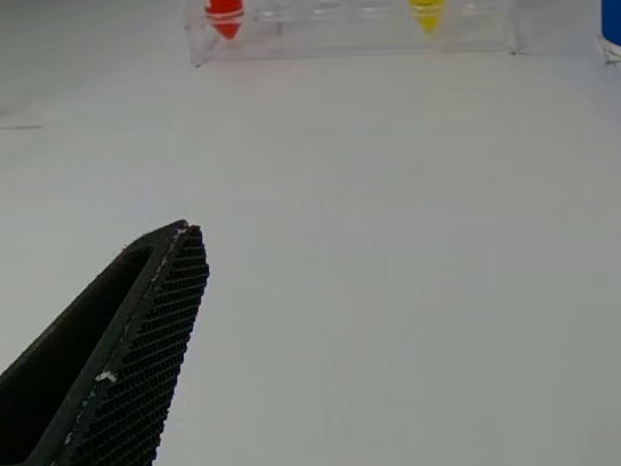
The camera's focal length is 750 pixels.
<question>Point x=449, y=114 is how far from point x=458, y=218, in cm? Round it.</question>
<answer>12 cm</answer>
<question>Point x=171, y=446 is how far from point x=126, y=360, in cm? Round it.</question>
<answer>19 cm</answer>
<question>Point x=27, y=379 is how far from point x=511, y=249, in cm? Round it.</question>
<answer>28 cm</answer>
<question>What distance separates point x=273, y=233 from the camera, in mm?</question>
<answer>380 mm</answer>
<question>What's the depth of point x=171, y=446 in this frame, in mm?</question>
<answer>278 mm</answer>
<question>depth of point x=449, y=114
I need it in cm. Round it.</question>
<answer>46 cm</answer>
